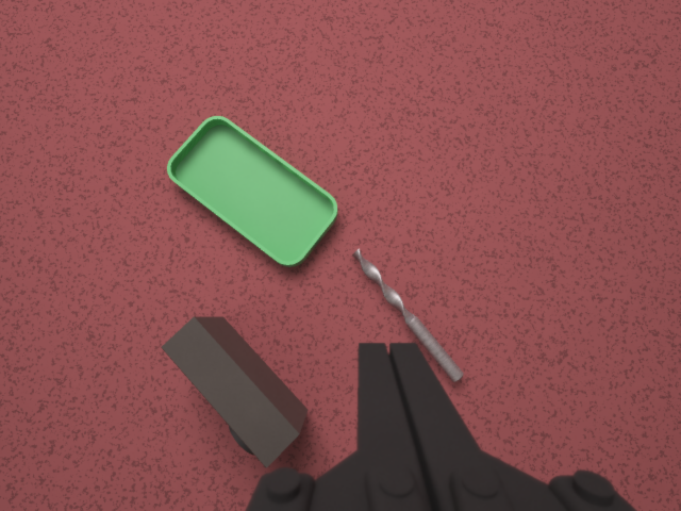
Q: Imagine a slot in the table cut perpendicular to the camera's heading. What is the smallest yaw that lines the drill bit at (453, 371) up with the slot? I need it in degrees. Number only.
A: 51
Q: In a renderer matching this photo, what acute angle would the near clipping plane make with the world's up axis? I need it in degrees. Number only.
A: 80
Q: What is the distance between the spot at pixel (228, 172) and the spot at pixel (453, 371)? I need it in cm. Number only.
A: 21
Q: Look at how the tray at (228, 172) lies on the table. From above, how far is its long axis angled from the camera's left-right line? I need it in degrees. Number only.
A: 37
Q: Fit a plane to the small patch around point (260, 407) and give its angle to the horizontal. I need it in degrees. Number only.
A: 0
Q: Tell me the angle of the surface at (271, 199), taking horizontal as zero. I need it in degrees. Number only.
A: 0
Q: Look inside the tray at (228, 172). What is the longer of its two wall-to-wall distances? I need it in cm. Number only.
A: 11
